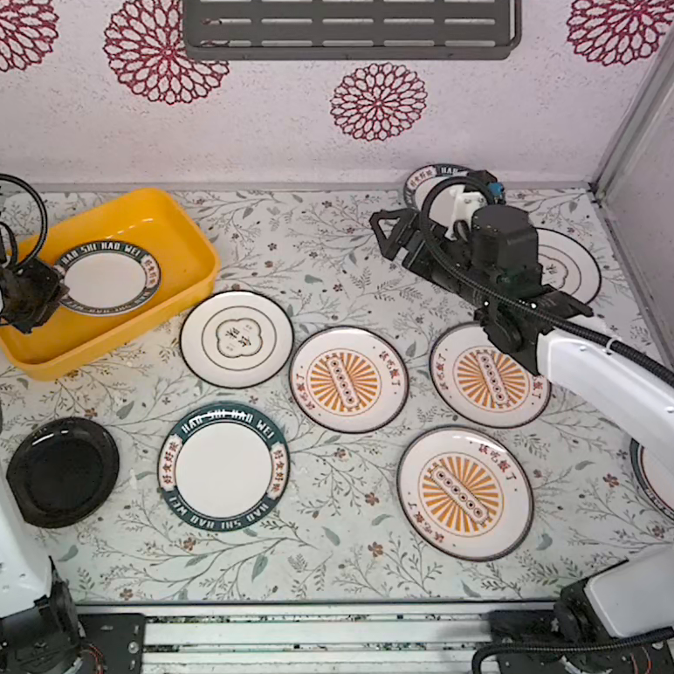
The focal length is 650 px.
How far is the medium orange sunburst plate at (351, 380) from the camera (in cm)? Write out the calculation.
Edge pixels: (312, 419), (390, 341)
Physical span ~ 17.5 cm
Span in pixels = sqrt((390 - 312)**2 + (419 - 341)**2) = 110 px
Distance = focal length * physical span / span in pixels = 650 * 17.5 / 110 = 103.4 cm
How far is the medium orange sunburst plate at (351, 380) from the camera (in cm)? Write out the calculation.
Edge pixels: (310, 339), (392, 421)
Physical span ~ 17.3 cm
Span in pixels = sqrt((392 - 310)**2 + (421 - 339)**2) = 116 px
Distance = focal length * physical span / span in pixels = 650 * 17.3 / 116 = 96.9 cm
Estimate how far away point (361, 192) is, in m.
1.250
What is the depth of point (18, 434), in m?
0.930
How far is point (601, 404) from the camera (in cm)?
56.6
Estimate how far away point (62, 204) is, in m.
1.228
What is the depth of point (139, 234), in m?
1.165
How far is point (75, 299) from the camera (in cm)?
103.5
